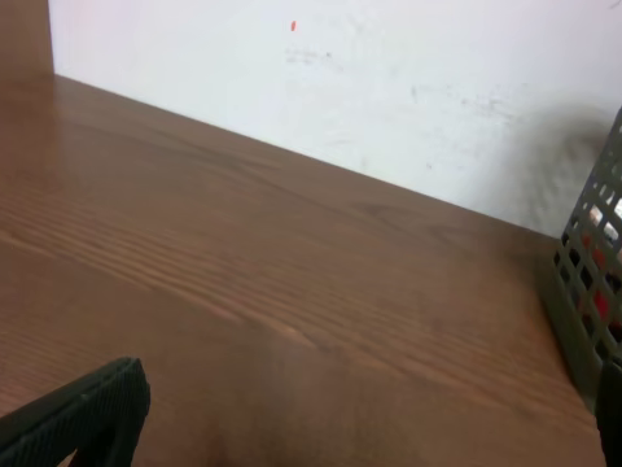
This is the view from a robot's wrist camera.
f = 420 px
Along the viewing direction, how far away is point [277, 228]? Answer in mm. Return JSON. -> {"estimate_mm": 452}
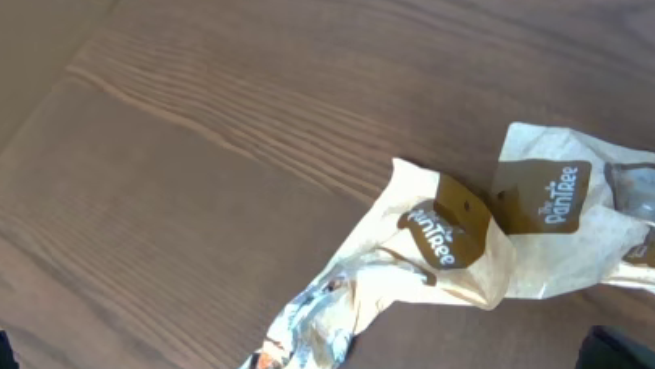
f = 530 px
Along the viewing direction, how far away is point [78, 245]? Answer in mm. Return JSON. -> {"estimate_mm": 488}
